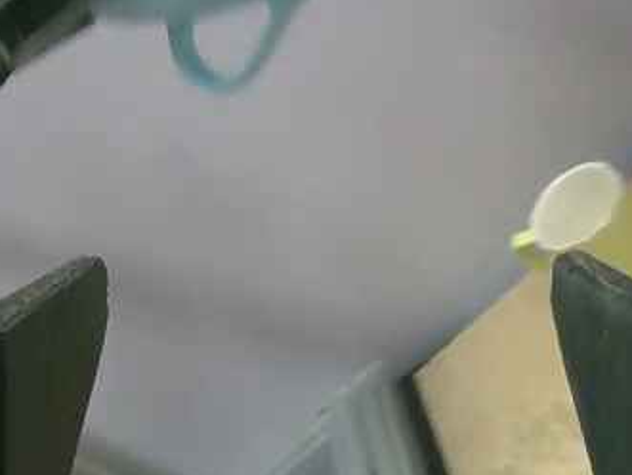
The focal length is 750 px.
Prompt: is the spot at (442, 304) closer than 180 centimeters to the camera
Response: Yes

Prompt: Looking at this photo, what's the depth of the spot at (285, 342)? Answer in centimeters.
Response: 82.5 centimeters

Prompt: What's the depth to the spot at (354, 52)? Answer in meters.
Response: 0.667 meters

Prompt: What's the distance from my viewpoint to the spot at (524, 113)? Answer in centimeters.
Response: 71.7 centimeters

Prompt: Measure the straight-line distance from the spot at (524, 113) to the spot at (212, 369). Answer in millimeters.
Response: 424 millimeters

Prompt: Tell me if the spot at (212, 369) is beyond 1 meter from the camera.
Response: No

